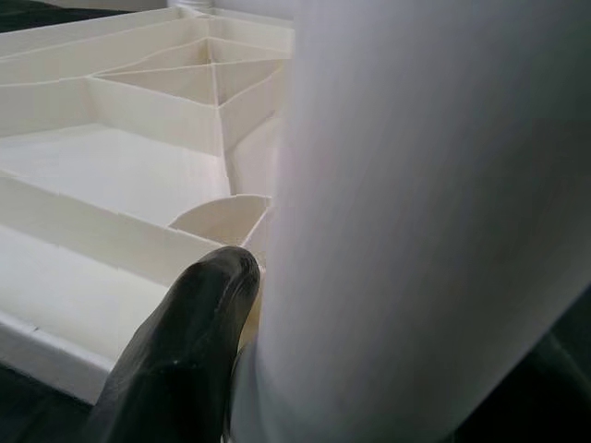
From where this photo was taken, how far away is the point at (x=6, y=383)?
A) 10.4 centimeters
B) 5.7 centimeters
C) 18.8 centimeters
A
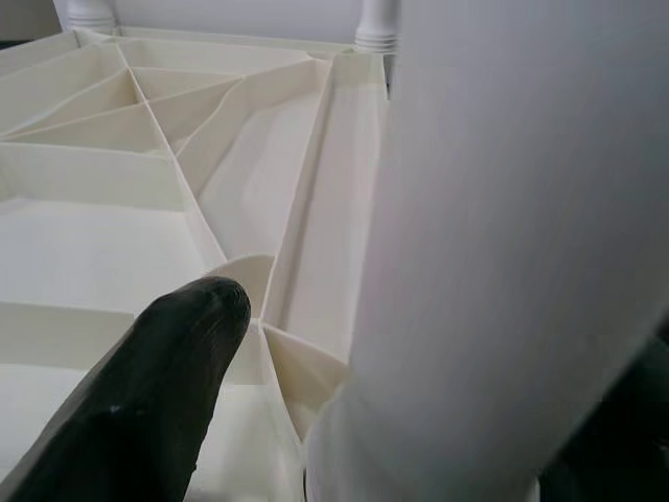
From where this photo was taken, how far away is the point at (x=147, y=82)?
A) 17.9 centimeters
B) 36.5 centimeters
B
